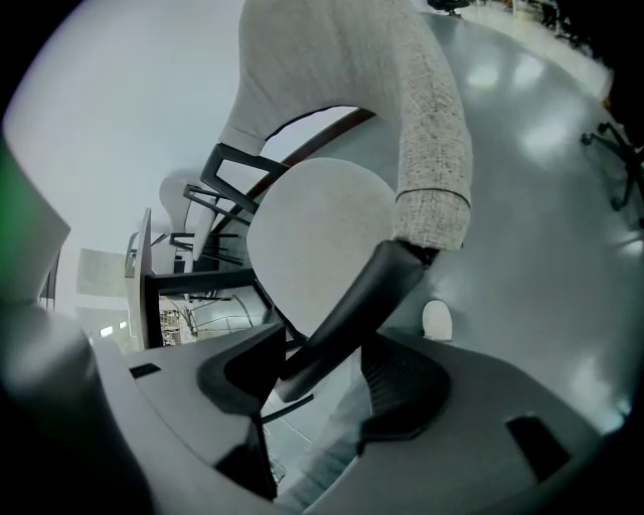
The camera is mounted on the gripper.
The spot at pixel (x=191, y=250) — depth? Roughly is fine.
About 1021 millimetres
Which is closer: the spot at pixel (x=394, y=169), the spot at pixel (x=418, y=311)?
The spot at pixel (x=418, y=311)
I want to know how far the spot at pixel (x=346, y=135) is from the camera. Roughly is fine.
About 823 millimetres
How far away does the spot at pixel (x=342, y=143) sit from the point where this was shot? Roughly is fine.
About 835 millimetres
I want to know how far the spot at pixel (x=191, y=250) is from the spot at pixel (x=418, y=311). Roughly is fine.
About 1565 millimetres
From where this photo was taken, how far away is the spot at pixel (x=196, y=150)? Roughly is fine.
About 703 millimetres
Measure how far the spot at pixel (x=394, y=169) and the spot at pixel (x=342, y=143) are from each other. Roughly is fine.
About 415 millimetres
